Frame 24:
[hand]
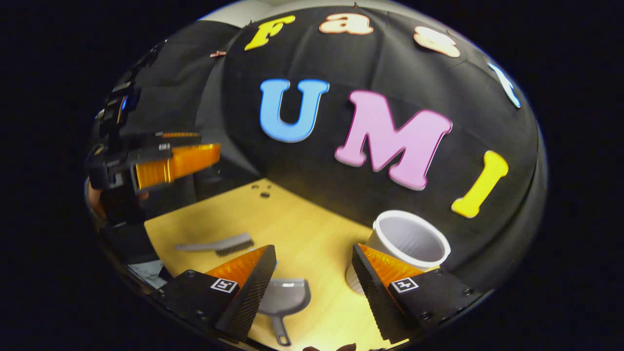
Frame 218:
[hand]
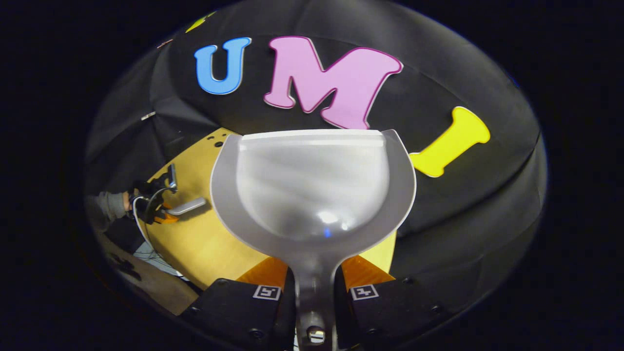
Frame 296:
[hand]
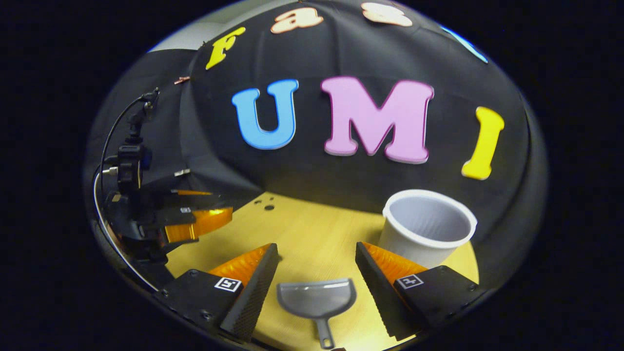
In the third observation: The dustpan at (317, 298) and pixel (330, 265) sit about 136 mm from each other.
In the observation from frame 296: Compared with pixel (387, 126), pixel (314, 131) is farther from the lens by 112 mm.
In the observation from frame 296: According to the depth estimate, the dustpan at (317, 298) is 308 mm from the camera.
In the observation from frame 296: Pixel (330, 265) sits 423 mm from the camera.
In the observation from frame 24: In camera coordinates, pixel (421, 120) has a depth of 377 mm.
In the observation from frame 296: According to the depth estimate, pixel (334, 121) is 491 mm from the camera.
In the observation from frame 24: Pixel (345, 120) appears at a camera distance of 525 mm.
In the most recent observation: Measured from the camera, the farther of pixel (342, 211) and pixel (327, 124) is pixel (342, 211).
